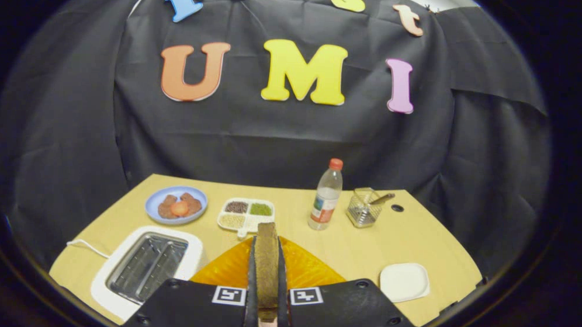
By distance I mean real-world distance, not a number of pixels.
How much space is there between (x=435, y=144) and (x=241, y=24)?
3.912 ft

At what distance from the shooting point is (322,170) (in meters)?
0.84

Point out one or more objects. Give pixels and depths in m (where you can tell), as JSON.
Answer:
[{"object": "wooden table", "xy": [421, 233], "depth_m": 0.485}, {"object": "white toaster", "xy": [147, 267], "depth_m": 0.175}, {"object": "small white tray", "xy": [404, 281]}, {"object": "plastic bottle", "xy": [326, 195], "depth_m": 0.460}, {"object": "glass cup", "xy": [364, 207]}]

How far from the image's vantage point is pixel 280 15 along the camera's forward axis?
565 mm

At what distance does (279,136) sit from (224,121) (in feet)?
0.77

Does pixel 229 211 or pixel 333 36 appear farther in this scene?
pixel 333 36

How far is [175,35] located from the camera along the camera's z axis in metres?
0.52

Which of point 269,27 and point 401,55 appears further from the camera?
point 401,55

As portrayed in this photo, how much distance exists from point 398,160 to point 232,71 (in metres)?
0.92

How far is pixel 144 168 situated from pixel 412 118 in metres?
1.36

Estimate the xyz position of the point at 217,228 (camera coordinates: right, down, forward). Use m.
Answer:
(-0.192, 0.203, 0.450)

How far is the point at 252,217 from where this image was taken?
0.51m

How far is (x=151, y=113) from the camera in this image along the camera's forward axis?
2.049 ft

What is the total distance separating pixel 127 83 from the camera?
1.691 ft

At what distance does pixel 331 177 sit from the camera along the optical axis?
1.473 ft

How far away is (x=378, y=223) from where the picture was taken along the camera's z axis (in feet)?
1.81

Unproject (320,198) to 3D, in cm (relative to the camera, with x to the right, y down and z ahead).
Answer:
(7.6, 10.2, 47.1)

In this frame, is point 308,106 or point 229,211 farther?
point 308,106
